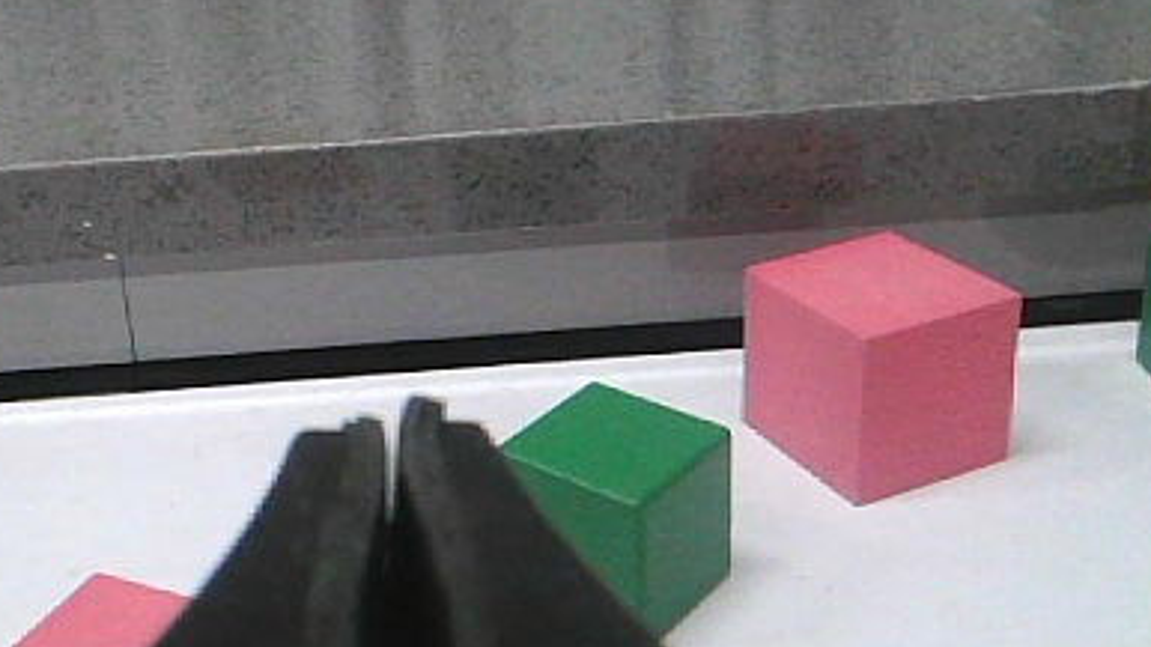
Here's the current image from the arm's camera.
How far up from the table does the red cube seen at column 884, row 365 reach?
It stands 2.3 inches high.
